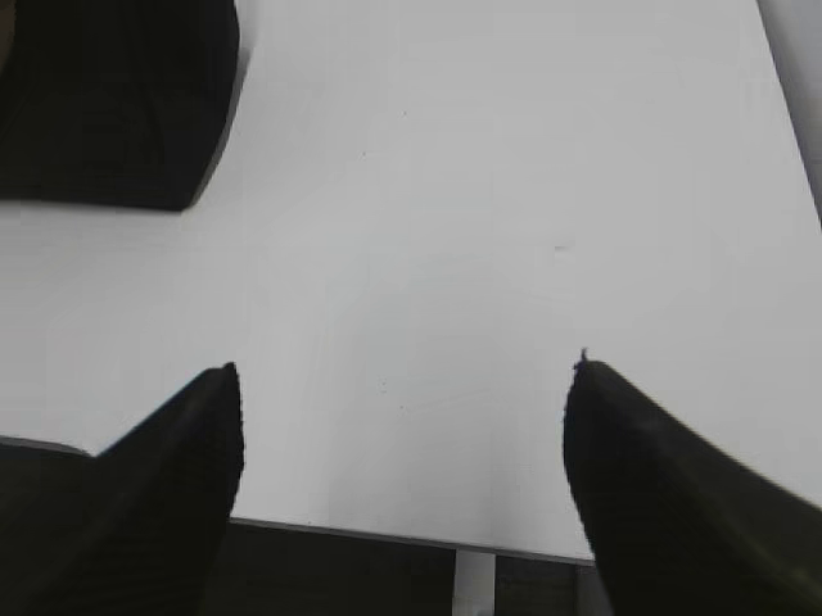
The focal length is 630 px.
### Along the approach axis only, how far from the fingertips to the black bag at column 117, row 104? Use cm.
That'd be 24.0 cm.

### Sideways and up-down adjustment to point the claw at the black bag at column 117, row 104? Use cm.
14.5 cm left and 2.2 cm up.

